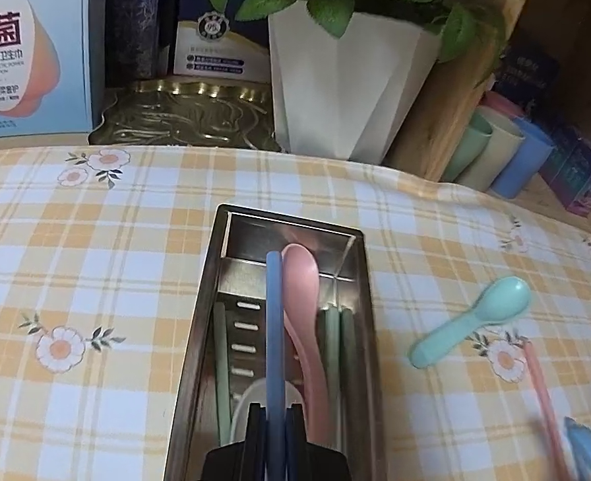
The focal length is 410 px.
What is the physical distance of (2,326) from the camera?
197 mm

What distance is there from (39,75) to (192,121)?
7.43 inches

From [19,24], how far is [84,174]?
7.60 inches

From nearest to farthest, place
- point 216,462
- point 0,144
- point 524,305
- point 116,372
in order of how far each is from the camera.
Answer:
point 216,462
point 116,372
point 524,305
point 0,144

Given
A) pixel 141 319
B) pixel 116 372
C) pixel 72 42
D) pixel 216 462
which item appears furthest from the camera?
pixel 72 42

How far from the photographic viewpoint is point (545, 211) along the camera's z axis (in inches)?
21.27

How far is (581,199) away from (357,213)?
18.82 inches

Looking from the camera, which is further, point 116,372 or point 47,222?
point 47,222

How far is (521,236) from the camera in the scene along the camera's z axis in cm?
40.5

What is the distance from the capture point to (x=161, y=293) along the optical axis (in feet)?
0.799

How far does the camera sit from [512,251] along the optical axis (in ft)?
1.256

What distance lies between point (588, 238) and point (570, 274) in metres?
0.143

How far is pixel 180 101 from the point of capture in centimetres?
49.4

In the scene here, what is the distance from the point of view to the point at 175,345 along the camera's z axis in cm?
22.0

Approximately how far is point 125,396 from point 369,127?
0.304 m

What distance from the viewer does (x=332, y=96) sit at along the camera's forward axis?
342mm

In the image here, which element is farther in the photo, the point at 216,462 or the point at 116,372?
the point at 116,372

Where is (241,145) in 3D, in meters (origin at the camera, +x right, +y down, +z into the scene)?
(-0.058, -0.105, 0.438)

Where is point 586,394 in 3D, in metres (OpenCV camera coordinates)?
(0.258, 0.119, 0.269)

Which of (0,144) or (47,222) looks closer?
(47,222)

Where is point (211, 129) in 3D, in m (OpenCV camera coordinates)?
(-0.094, -0.130, 0.451)

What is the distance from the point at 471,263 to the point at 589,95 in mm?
542

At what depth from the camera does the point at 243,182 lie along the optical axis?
34.2 centimetres
